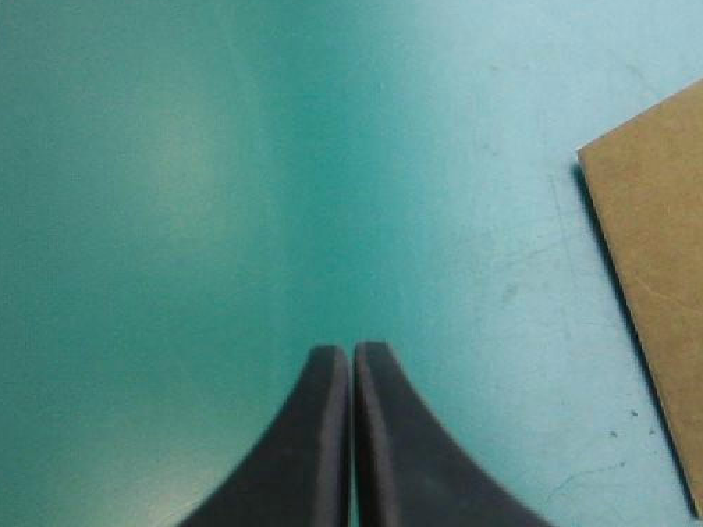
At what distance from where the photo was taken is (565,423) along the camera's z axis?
33.6 cm

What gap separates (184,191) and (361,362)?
318mm

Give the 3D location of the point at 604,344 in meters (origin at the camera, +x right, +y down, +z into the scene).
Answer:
(0.123, 0.039, 0.343)

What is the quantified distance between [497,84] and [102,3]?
0.270 metres

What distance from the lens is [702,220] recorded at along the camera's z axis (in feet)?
1.007

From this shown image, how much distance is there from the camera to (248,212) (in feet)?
1.297

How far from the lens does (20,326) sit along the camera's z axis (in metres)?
0.397

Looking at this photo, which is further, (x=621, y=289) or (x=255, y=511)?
(x=621, y=289)

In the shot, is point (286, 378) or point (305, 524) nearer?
point (305, 524)

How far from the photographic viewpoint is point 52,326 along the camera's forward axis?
39.4 cm

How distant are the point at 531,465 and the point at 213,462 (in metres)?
0.156

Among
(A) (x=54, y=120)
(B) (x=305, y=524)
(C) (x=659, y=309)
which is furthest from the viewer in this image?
(A) (x=54, y=120)

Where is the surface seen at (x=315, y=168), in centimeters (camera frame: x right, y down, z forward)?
(-2.1, -5.5, 39.6)

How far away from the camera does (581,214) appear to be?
1.193 feet

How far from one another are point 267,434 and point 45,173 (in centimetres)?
38.9

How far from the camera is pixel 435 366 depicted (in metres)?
0.353

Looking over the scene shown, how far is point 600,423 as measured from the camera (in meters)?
0.333

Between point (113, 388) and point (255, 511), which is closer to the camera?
point (255, 511)

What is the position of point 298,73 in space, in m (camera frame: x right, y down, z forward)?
(-0.033, -0.118, 0.417)

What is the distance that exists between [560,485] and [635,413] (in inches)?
1.93

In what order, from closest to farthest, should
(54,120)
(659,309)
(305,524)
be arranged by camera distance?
(305,524)
(659,309)
(54,120)

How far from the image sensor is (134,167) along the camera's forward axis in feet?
1.362

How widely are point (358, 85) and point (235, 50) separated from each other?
3.34 inches
